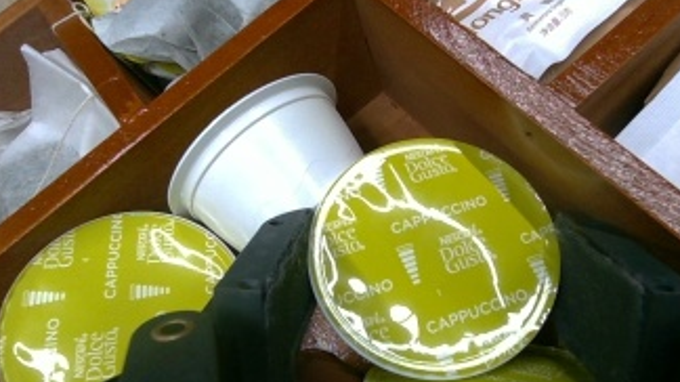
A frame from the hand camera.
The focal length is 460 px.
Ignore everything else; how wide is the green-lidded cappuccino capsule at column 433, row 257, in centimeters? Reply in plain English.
To grasp the green-lidded cappuccino capsule at column 433, row 257, the gripper must open about 4.6 centimeters.

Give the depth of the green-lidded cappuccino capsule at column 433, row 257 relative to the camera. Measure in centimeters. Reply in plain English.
The green-lidded cappuccino capsule at column 433, row 257 has a depth from the camera of 8.2 centimeters.

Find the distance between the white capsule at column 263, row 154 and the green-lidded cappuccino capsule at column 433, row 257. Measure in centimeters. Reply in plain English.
In the real scene, the white capsule at column 263, row 154 and the green-lidded cappuccino capsule at column 433, row 257 are separated by 4.6 centimeters, point to point.

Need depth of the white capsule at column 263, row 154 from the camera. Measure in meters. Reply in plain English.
The white capsule at column 263, row 154 is at a depth of 0.101 meters.

